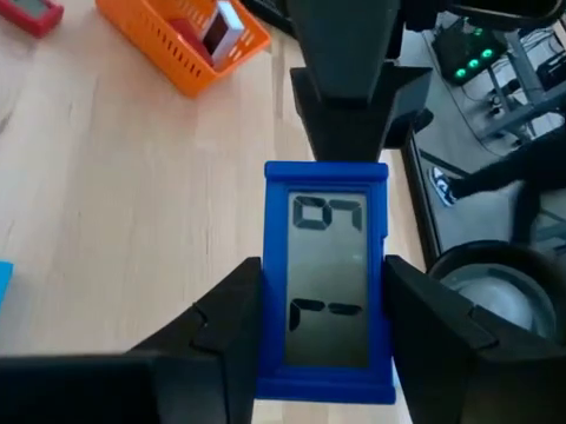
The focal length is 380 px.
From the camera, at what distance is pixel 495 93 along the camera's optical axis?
10.787 feet

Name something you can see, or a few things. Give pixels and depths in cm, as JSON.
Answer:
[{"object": "grey display", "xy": [329, 283], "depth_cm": 9.8}]

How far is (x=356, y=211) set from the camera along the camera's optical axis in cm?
10.3

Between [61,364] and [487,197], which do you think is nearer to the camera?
[61,364]

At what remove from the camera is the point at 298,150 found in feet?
1.48

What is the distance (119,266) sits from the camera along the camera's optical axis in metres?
0.28

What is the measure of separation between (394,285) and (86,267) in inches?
9.61

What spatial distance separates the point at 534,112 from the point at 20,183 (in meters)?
3.47

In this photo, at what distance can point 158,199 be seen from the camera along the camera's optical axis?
0.32m

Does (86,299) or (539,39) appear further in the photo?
(539,39)

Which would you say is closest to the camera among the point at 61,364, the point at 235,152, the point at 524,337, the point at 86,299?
the point at 61,364

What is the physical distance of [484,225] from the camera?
254.9cm

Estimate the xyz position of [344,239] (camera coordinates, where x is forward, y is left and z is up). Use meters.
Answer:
(0.101, -0.016, -0.007)

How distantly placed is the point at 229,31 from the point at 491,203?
2870mm

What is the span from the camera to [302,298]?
0.10m

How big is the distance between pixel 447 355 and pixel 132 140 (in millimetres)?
320

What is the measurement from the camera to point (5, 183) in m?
0.26

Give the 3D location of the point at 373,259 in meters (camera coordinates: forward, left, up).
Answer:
(0.098, -0.023, -0.012)
